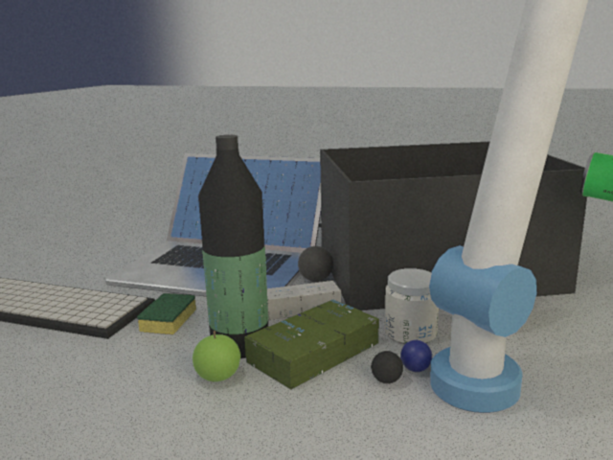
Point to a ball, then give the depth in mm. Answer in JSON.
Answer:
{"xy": [315, 264], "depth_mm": 1060}

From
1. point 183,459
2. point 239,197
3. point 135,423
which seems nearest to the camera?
point 183,459

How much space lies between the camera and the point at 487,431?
66.9 centimetres

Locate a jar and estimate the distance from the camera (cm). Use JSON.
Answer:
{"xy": [410, 307], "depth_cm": 83.7}

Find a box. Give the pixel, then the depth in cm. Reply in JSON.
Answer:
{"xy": [311, 342], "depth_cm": 79.0}

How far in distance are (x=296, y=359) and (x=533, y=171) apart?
367 mm

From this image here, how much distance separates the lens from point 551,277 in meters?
1.003

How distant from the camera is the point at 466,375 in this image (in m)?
0.715

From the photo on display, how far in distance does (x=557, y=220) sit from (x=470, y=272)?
1.230 feet

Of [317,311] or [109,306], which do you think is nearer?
[317,311]

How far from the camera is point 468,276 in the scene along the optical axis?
67.9 cm

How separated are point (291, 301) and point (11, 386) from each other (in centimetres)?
41.6

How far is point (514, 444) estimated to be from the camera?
0.647 m

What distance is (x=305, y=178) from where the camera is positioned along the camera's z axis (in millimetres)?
1259

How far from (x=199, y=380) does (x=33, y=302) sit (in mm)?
396

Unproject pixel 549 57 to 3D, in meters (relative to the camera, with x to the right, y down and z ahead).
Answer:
(0.263, -0.188, 0.635)

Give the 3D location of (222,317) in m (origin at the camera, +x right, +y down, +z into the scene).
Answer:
(-0.117, 0.123, 0.819)

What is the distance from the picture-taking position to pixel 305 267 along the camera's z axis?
1067 millimetres

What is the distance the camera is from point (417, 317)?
84.1cm

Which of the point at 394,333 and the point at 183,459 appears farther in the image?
the point at 394,333
